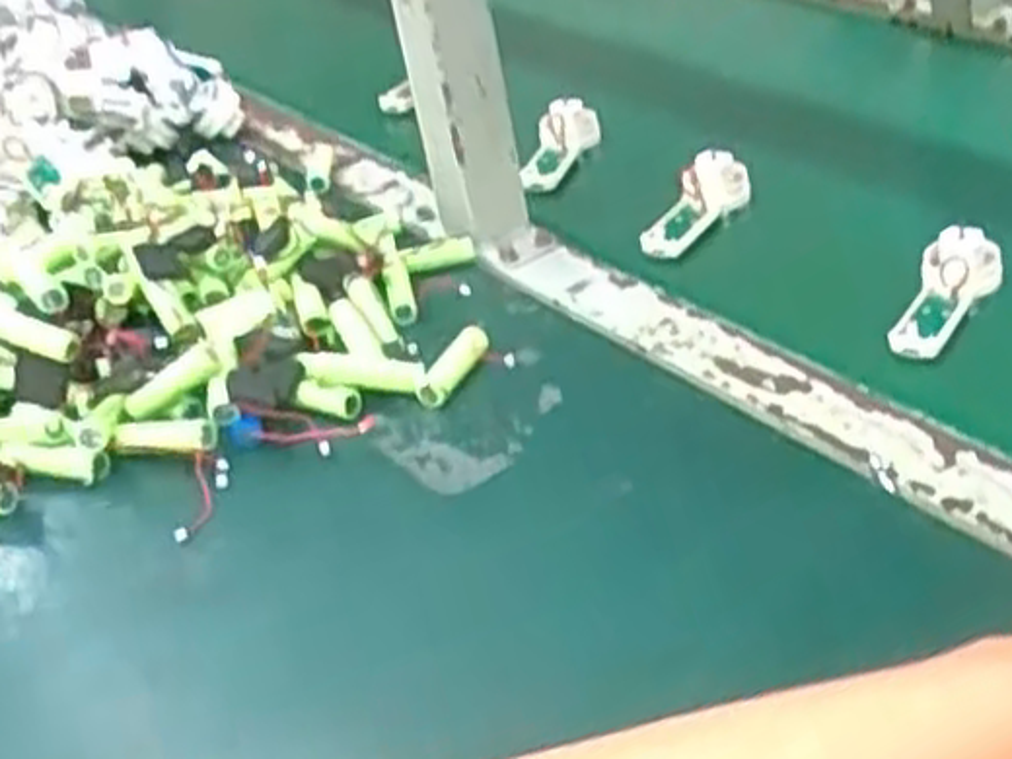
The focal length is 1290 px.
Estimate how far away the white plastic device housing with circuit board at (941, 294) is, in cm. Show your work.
Opposite edges: (991, 239), (890, 352)
Physical size ~ 7.4 cm
Size in the image = sqrt((991 - 890)**2 + (352 - 239)**2) = 152 px
Distance = focal length * physical size / size in the image = 1290 * 7.4 / 152 = 62.8 cm
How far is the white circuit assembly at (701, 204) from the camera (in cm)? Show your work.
Opposite edges: (739, 160), (649, 257)
Physical size ~ 7.6 cm
Size in the image = sqrt((739 - 649)**2 + (257 - 160)**2) = 132 px
Distance = focal length * physical size / size in the image = 1290 * 7.6 / 132 = 74.3 cm
